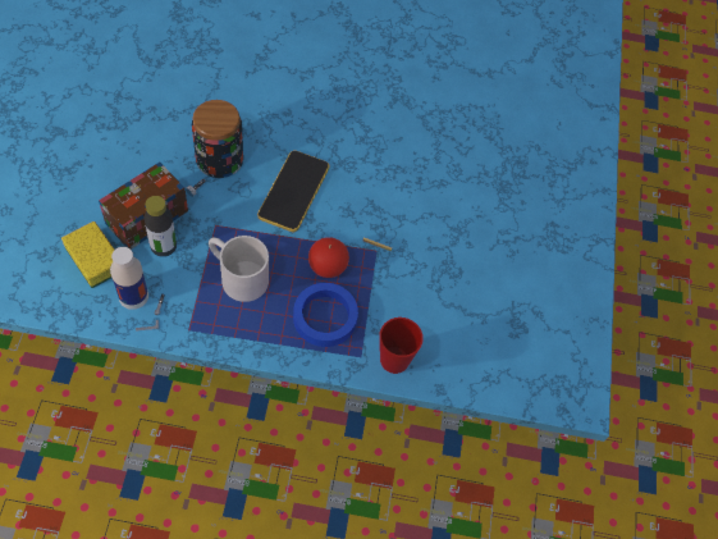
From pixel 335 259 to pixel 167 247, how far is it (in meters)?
0.278

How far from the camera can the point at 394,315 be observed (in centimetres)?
152.9

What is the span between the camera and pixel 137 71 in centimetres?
173.2

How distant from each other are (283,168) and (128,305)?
0.366m

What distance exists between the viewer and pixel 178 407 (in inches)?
80.68

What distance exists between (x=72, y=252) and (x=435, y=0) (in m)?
0.890

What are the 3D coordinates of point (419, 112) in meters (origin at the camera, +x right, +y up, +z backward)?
(0.112, 0.294, -1.739)

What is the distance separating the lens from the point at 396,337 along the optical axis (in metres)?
1.472

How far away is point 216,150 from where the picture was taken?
155.4 cm

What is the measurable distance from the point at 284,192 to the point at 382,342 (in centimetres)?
36.1

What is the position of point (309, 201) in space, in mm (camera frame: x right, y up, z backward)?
(-86, 117, -1613)

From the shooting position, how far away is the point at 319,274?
1.526 m

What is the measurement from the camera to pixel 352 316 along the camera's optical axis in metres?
1.494

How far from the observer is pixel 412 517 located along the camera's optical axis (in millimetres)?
1973

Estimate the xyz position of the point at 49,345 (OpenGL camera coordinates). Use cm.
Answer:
(-69.3, -16.9, -209.6)

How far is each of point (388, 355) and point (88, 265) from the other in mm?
500

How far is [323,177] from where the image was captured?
64.57 inches
